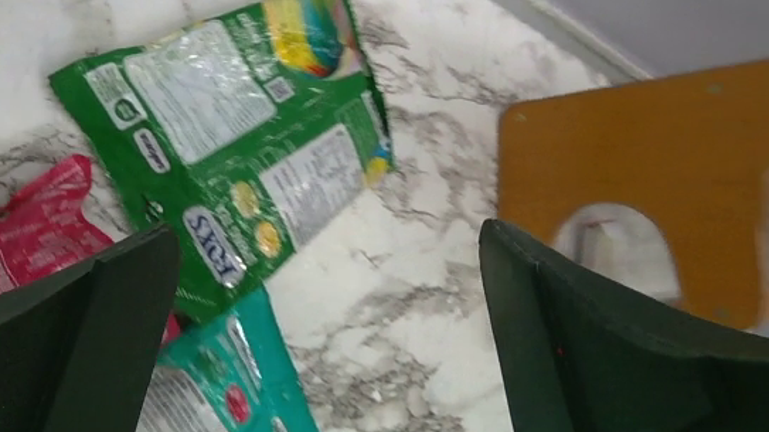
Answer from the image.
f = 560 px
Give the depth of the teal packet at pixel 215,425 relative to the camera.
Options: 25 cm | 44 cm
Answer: 25 cm
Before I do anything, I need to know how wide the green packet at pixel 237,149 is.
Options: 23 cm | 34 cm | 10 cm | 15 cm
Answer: 15 cm
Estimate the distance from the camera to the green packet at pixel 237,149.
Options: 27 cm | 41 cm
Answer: 27 cm
